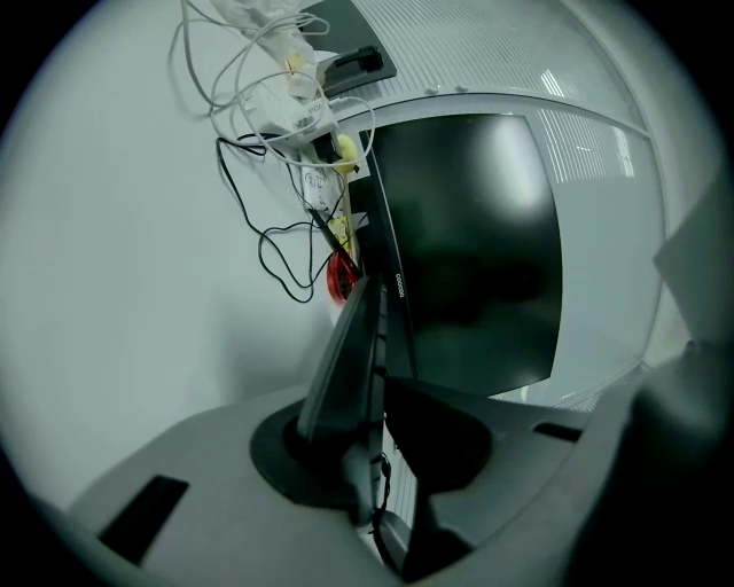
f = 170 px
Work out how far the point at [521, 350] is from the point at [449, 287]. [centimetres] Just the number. 23.2
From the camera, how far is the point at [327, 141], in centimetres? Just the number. 21.4
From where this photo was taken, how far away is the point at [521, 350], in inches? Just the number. 11.6
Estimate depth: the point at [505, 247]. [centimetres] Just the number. 26.2
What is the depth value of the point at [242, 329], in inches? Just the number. 4.9
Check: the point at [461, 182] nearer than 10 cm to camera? No.
